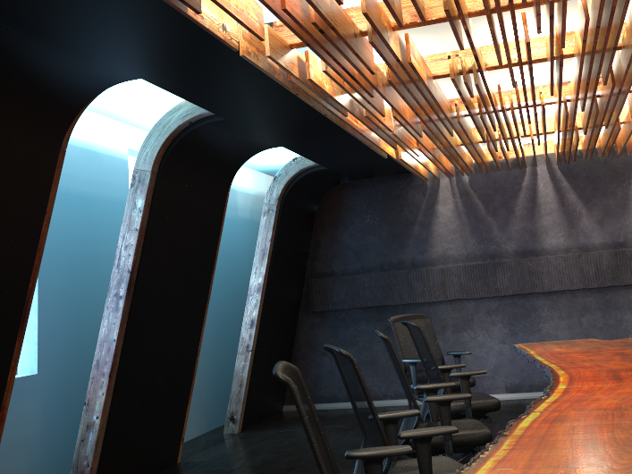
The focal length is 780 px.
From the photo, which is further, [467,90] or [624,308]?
[624,308]

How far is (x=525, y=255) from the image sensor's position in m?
10.7

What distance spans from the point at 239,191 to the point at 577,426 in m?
8.71

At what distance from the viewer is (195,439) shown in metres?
9.76

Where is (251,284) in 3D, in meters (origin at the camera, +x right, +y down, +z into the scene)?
(-0.80, 0.57, 9.97)

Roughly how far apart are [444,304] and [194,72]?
6.54 m

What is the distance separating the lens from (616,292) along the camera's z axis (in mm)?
10338

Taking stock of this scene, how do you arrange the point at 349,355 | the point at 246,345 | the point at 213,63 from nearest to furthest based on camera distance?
the point at 349,355 → the point at 213,63 → the point at 246,345

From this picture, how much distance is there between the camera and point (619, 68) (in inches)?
239

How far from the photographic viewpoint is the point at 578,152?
34.5 feet

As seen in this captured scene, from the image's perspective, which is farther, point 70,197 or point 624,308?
point 624,308

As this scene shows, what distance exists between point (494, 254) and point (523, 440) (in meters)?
7.45

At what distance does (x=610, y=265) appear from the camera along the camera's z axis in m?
10.3

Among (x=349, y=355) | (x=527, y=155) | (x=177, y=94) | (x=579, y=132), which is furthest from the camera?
(x=579, y=132)

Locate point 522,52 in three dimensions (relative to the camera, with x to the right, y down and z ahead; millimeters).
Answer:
(1599, -1411, 5921)

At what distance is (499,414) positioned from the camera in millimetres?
9554

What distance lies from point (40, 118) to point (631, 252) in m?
7.86

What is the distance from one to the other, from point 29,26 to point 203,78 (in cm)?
149

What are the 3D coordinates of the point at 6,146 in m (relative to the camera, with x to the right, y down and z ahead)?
(-1.95, -0.57, 4.92)

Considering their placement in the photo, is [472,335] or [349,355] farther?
[472,335]

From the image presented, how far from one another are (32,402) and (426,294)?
5628 millimetres

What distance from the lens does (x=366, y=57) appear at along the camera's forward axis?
16.4ft

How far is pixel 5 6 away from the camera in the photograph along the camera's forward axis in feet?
12.6
